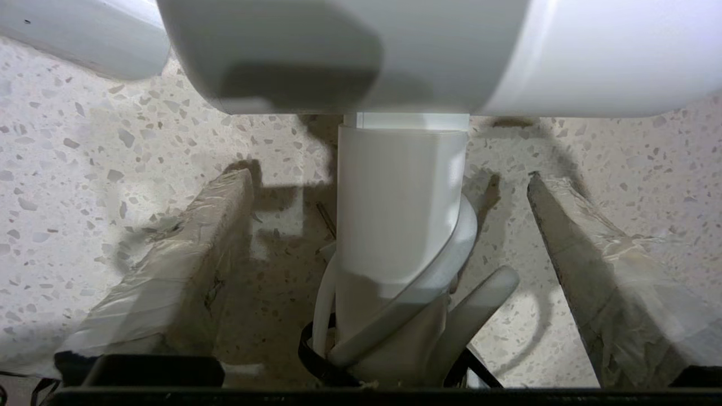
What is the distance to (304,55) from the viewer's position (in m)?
0.069

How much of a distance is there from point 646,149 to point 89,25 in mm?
208

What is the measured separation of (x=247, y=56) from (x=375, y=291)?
64mm

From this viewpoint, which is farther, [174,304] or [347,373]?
[347,373]

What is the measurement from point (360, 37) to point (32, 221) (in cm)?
13.0

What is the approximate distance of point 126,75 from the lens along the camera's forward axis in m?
0.112

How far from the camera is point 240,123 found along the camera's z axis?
123 millimetres

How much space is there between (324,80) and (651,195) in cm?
16.3

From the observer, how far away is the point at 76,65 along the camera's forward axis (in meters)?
0.109

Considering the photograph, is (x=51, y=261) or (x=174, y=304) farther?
(x=51, y=261)

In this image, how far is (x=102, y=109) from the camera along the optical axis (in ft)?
0.375

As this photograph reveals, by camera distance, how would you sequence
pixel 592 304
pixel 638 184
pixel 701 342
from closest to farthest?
pixel 701 342, pixel 592 304, pixel 638 184

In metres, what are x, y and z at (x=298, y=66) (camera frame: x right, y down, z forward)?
(-0.012, -0.027, 0.071)

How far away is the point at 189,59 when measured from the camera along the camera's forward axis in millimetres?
69

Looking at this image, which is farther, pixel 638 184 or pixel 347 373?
pixel 638 184

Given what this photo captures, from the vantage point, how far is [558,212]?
0.338 ft

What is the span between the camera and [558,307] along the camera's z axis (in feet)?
0.581

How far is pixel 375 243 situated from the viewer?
94 mm

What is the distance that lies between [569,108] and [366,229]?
5.8 cm

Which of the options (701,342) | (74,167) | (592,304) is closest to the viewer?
(701,342)

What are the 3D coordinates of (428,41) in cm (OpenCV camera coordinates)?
(1.2, -3.1, 6.9)

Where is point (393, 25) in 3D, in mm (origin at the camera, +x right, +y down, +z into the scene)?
(6, -32, 66)

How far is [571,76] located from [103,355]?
105mm
